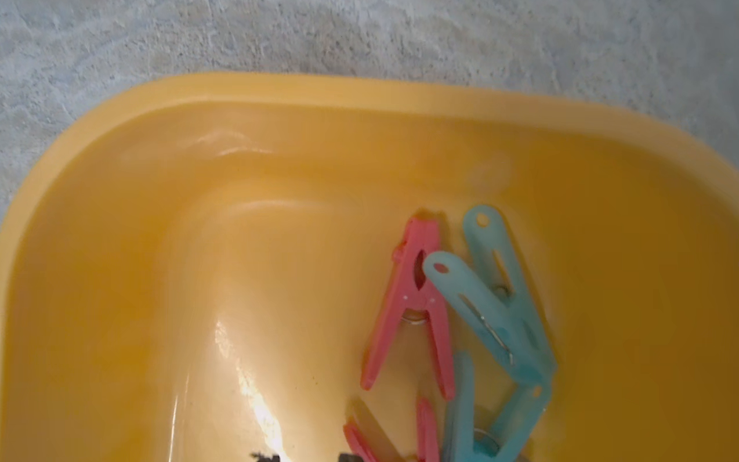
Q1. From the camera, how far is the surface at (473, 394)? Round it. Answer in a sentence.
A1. The surface at (473, 394) sits about 0.14 m away.

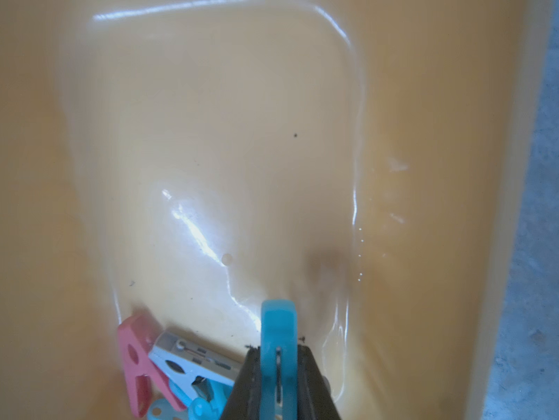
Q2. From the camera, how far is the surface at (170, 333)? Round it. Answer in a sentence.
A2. The surface at (170, 333) sits about 0.13 m away.

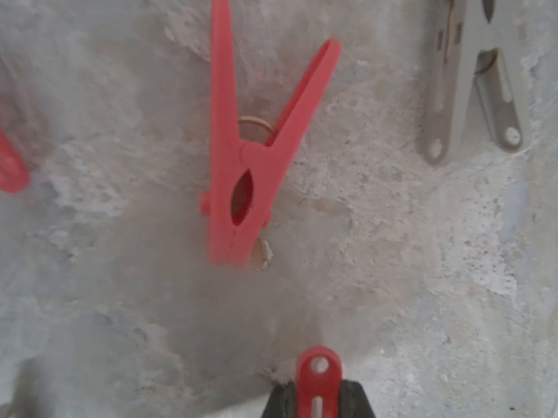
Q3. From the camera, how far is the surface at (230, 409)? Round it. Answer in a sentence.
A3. The surface at (230, 409) sits about 0.10 m away.

